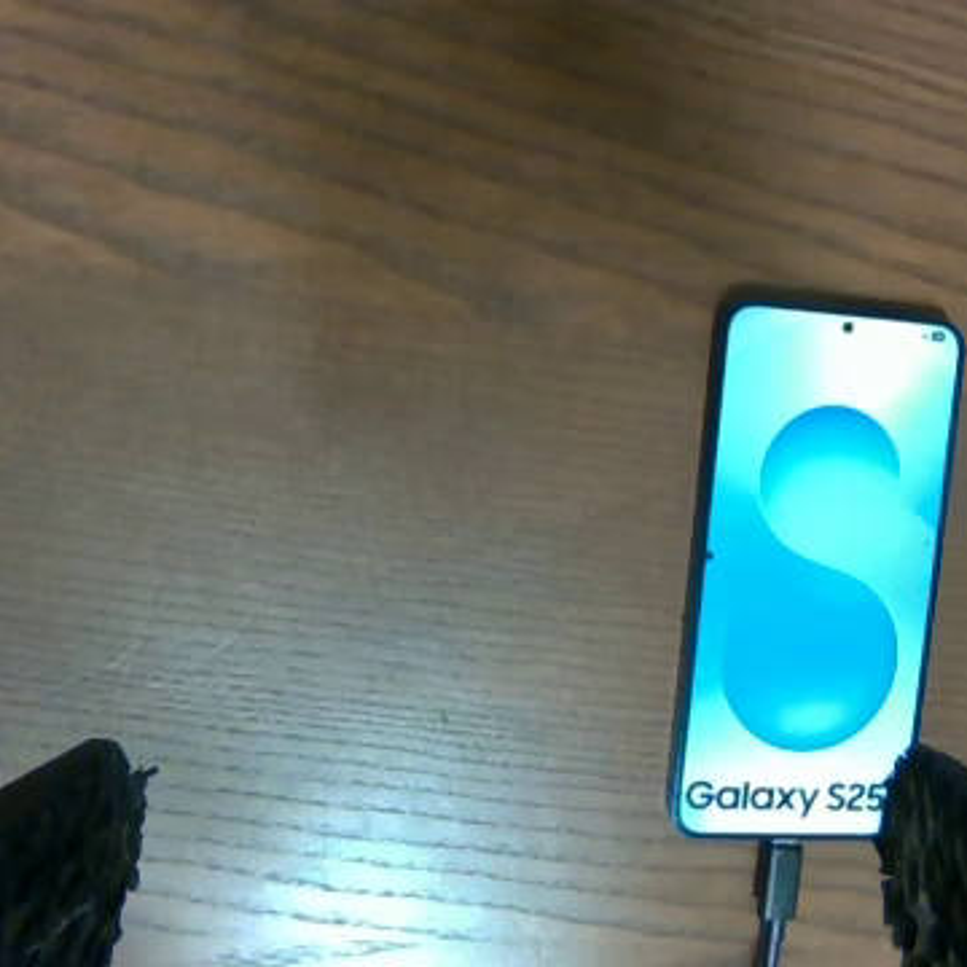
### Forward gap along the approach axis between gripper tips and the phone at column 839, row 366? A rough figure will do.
about 17 cm

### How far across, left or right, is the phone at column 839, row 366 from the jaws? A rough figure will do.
9 cm right

